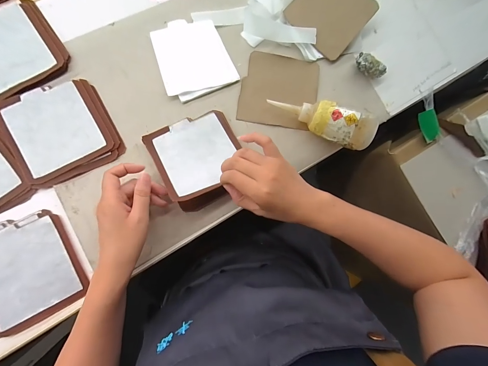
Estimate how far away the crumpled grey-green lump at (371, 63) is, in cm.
43.8
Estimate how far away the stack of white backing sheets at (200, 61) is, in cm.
40.5
